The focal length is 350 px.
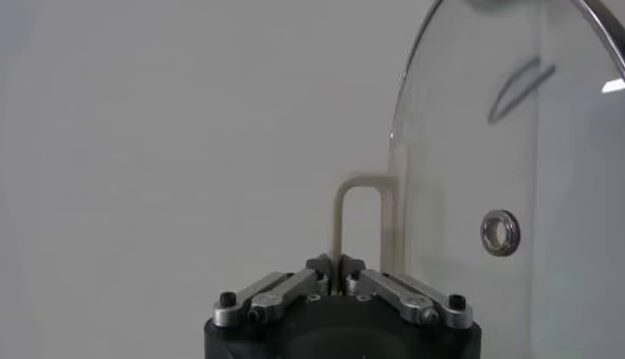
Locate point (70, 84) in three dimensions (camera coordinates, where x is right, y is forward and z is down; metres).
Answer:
(-0.377, 0.537, -0.147)

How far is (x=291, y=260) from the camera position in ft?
1.741

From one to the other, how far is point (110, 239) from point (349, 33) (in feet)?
1.595

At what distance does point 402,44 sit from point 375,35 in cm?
4.2

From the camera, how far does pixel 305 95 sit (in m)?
0.518

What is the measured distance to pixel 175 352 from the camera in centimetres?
54.7

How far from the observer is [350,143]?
0.519 m

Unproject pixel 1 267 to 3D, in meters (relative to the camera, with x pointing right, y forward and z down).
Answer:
(-0.498, 0.553, 0.141)

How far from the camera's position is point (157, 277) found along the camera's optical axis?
1.774 feet

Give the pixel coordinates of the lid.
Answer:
[566, 196]

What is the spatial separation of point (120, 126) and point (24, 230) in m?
0.231

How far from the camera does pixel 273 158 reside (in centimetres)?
52.5

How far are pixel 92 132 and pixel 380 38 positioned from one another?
18.27 inches

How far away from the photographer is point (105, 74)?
1.748ft

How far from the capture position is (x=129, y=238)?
1.778ft
